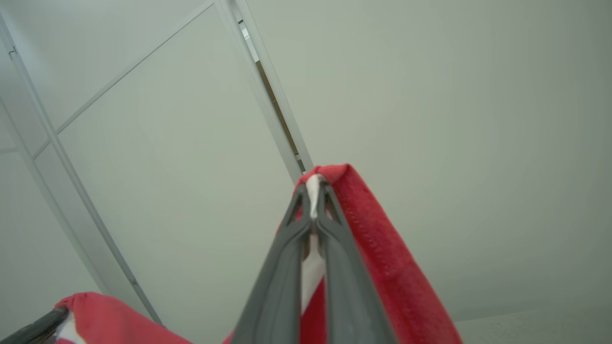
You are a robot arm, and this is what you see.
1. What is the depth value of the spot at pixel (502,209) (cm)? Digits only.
57.7
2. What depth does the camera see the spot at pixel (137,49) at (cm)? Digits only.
70.3
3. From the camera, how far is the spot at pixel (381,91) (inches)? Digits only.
23.3
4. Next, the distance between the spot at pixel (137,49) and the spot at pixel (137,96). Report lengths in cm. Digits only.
14.8
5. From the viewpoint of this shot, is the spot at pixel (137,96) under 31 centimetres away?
no
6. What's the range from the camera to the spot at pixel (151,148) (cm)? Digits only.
81.5
